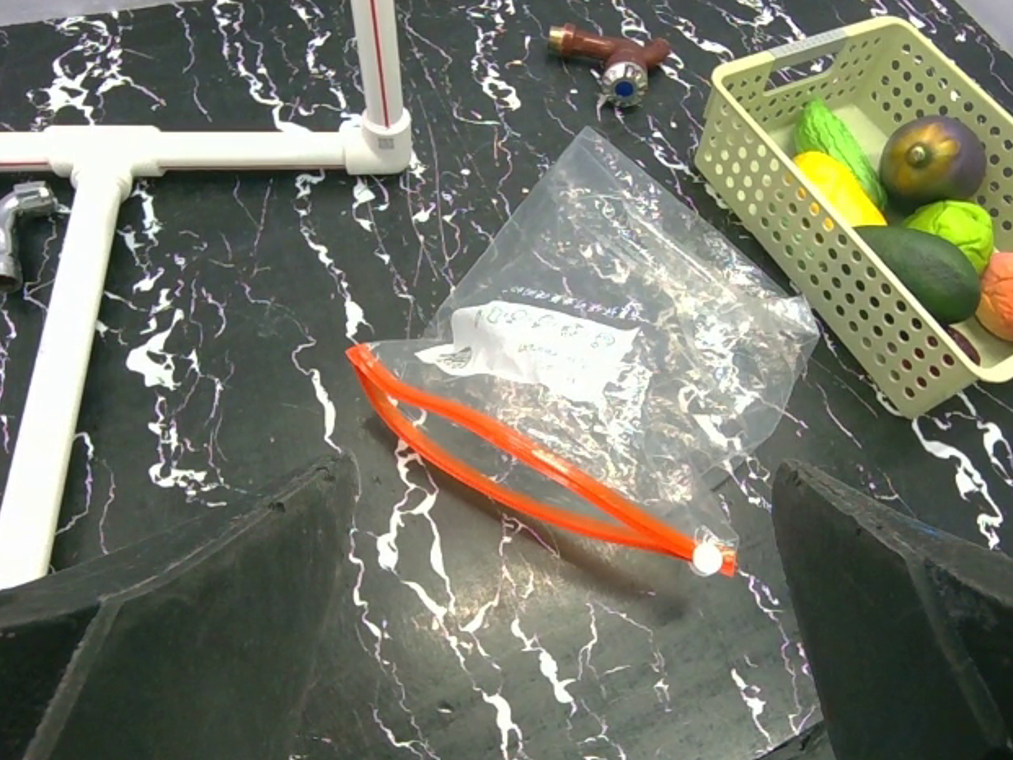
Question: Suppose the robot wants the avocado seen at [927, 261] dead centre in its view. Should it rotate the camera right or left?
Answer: Right.

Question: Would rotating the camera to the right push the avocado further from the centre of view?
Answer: No.

